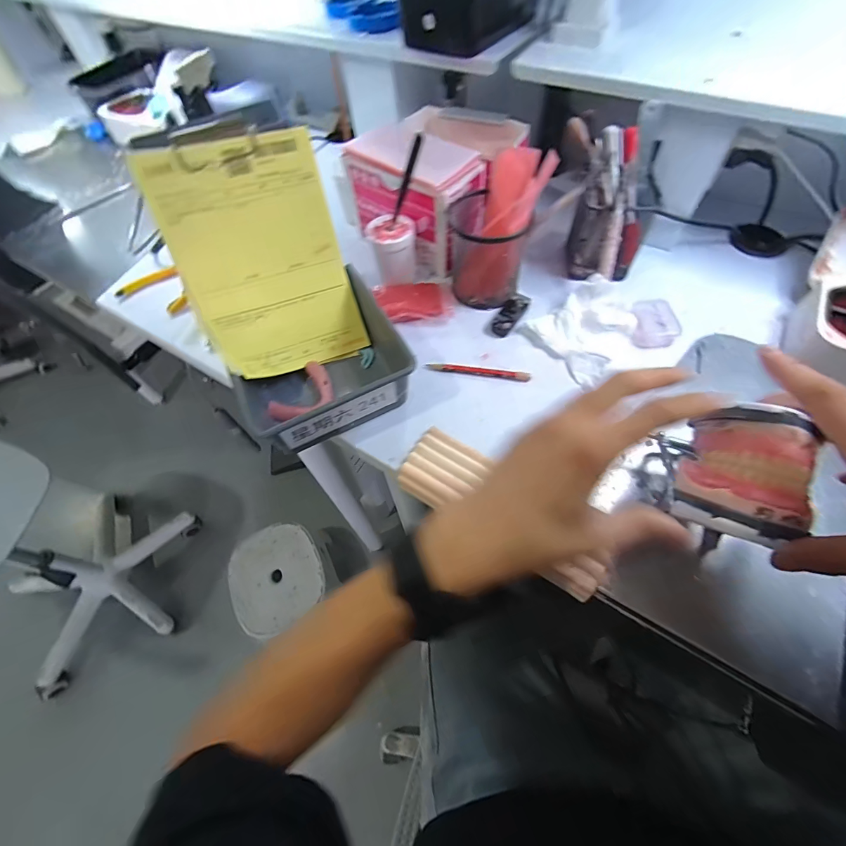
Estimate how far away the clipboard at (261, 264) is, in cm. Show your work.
Opposite edges: (212, 119), (288, 373)
Real size parallel to the image plane ≈ 25.5 cm
Size in pixels = sqrt((288 - 212)^2 + (373 - 119)^2) = 265 px
Focal length ≈ 390 px
Distance from the camera = focal length * real size / size in pixels = 390 * 25.5 / 265 = 37.5 cm
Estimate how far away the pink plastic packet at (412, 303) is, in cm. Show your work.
Opposite edges: (378, 305), (449, 298)
Real size parallel to the image plane ≈ 8.5 cm
Size in pixels = sqrt((449 - 378)^2 + (305 - 298)^2) = 71 px
Distance from the camera = focal length * real size / size in pixels = 390 * 8.5 / 71 = 46.7 cm
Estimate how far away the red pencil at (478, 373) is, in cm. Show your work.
Opposite edges: (426, 365), (531, 378)
Real size parallel to the image plane ≈ 11.5 cm
Size in pixels = sqrt((531 - 426)^2 + (378 - 365)^2) = 106 px
Distance from the camera = focal length * real size / size in pixels = 390 * 11.5 / 106 = 42.3 cm
